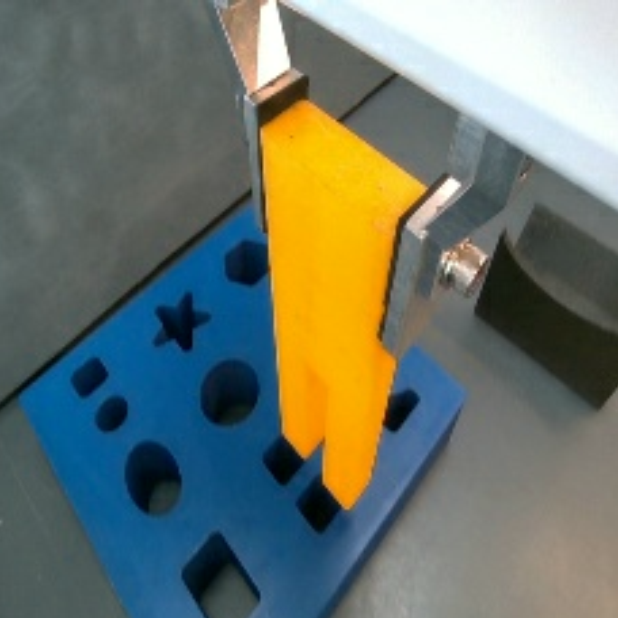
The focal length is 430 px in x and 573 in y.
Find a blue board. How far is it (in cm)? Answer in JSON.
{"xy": [161, 432], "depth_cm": 28.4}
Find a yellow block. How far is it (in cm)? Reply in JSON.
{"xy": [334, 207], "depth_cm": 12.5}
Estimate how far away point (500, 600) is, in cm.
27.9
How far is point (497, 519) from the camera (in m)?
0.304
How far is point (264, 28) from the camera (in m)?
0.131
